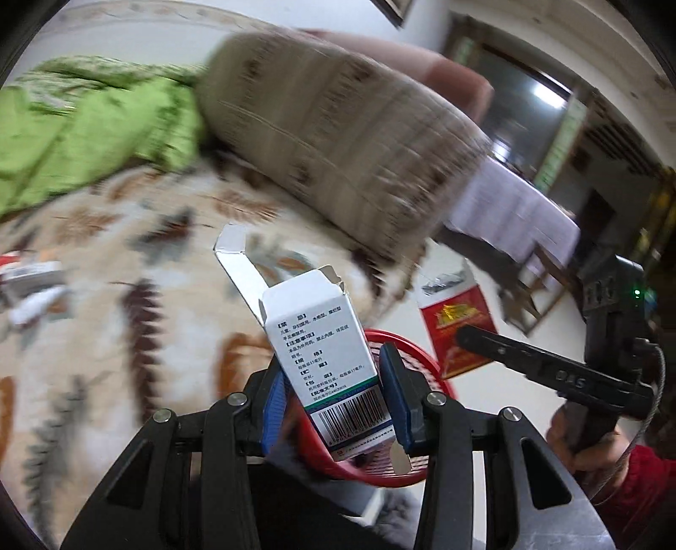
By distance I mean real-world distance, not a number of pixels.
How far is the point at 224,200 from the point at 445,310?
48.3cm

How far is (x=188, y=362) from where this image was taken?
22.7cm

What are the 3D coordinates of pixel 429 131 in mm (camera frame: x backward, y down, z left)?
(-367, -254, -156)

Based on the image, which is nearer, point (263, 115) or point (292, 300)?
point (292, 300)

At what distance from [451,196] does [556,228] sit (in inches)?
63.13

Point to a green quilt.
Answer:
(106,127)

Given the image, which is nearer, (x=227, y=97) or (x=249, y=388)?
(x=249, y=388)

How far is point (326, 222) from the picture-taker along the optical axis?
554 mm

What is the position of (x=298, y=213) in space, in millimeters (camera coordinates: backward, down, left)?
(-547, -148, 84)

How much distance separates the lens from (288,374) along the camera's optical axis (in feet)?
0.310

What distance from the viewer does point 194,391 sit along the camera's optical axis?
0.210 m

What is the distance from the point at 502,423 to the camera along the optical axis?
0.060 metres

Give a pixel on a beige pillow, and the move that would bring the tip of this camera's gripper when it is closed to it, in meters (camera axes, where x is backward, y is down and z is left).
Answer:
[338,148], offset (-0.322, -0.291, -0.002)

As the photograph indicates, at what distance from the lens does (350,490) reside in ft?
1.016

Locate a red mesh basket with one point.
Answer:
(429, 364)

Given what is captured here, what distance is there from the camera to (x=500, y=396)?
908mm

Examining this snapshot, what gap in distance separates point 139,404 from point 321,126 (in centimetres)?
53.5

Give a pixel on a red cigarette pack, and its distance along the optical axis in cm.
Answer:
(458, 313), 18.2 cm

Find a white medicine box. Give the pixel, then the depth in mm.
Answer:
(320, 339), 96 mm

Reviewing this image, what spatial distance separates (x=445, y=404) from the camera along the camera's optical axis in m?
0.073

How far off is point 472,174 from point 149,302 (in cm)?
52.9

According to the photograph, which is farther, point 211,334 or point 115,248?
point 115,248

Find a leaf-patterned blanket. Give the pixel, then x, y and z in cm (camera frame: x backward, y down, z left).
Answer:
(126, 339), at (-21.1, 6.2, 23.1)
